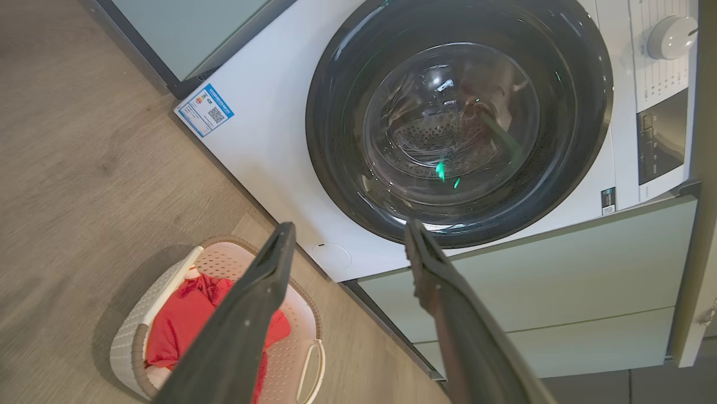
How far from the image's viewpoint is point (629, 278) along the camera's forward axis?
0.633 m

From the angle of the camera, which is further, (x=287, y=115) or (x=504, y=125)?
(x=287, y=115)

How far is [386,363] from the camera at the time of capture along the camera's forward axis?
37.09 inches

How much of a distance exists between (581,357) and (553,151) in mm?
899

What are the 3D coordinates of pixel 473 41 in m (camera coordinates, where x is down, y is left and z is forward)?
(-0.214, -0.162, 0.380)

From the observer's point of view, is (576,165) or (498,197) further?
(498,197)

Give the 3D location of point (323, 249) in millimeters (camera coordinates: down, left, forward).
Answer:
(147, 90, 727)

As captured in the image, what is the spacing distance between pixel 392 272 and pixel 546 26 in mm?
621

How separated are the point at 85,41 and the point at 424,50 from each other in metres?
0.601

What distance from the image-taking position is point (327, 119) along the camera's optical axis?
46.7 centimetres

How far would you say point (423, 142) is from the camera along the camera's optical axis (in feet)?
1.686

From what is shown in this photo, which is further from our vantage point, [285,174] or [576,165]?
[285,174]

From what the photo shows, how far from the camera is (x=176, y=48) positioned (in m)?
0.477

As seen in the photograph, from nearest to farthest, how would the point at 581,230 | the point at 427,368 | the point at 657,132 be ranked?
the point at 657,132
the point at 581,230
the point at 427,368

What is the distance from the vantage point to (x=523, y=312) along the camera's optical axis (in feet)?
2.596

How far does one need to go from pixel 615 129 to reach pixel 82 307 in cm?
83.3

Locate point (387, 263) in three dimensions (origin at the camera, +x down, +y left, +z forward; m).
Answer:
(0.182, -0.080, 0.717)

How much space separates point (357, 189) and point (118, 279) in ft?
1.354

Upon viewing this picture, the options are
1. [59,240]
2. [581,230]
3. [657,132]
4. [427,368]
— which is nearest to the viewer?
[59,240]

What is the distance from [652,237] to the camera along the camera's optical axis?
1.798 feet

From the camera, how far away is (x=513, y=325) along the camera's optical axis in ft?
2.762

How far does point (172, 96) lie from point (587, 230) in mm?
938

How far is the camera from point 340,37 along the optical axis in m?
0.389
